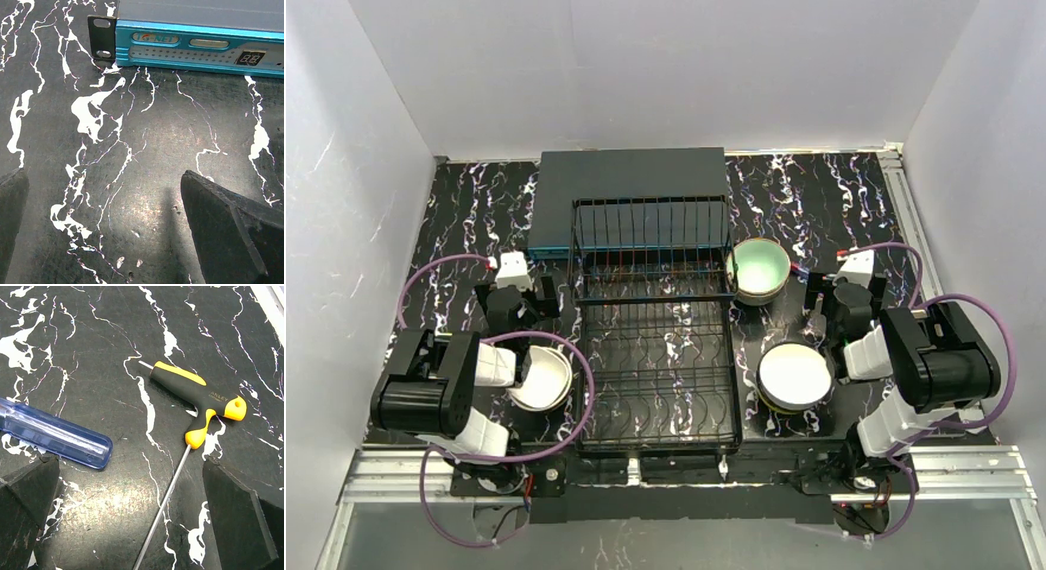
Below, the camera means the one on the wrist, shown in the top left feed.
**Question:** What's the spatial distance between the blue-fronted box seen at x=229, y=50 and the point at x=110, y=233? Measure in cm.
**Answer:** 15cm.

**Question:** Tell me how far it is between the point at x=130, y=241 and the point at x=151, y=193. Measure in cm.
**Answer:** 3cm.

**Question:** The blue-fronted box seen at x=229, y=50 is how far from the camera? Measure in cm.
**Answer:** 19cm.

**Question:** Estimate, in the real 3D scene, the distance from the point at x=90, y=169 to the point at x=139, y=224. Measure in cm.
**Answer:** 5cm.

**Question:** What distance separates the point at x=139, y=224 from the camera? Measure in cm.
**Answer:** 17cm.

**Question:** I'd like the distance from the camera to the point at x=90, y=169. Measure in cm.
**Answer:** 17cm.

